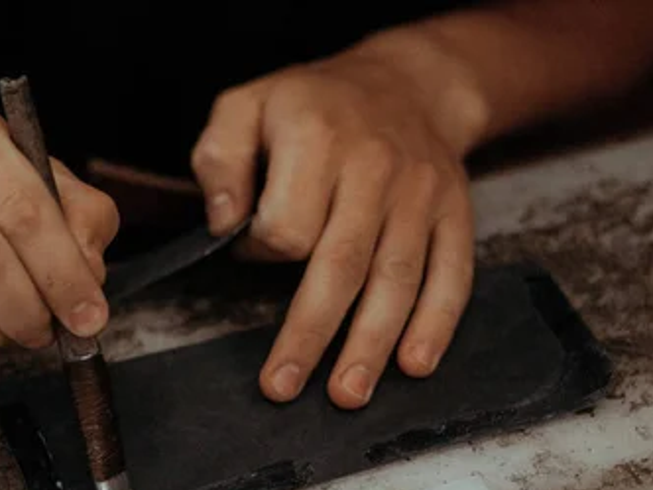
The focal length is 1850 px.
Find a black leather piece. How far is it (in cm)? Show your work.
Pixel: (305, 437)
Edges: (22, 467), (600, 349)
Size in pixels = sqrt((600 - 22)**2 + (467 - 349)**2) = 590 px
Physical size ~ 19.9 cm
Distance from the camera = focal length * physical size / size in pixels = 1850 * 19.9 / 590 = 62.4 cm
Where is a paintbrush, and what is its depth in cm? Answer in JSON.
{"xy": [79, 349], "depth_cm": 59.0}
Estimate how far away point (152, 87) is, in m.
0.78
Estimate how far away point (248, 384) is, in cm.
63.6
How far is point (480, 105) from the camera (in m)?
0.71
